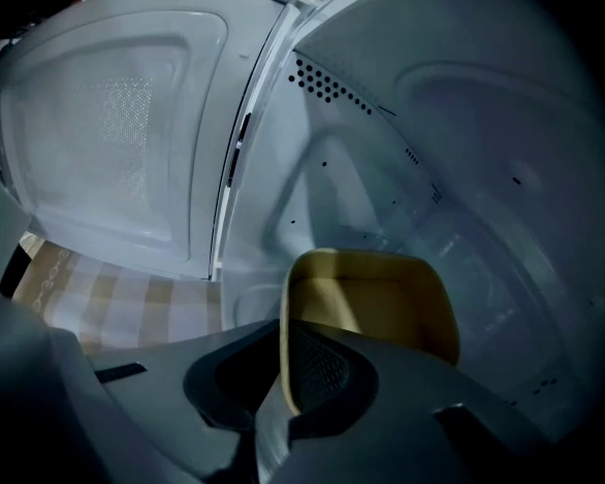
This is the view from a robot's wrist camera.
Please report the distance between the lens and the food container. [inches] Number only. -> 5.6
Is the spot at pixel (176, 258) more distant from the camera than 9 in? Yes or no? -> No.
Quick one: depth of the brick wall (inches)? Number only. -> No brick wall in this image.
